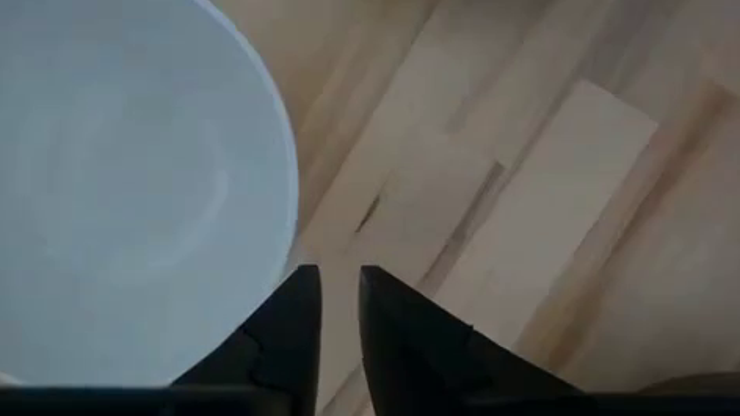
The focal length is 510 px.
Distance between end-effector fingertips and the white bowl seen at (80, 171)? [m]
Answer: 0.179 meters.
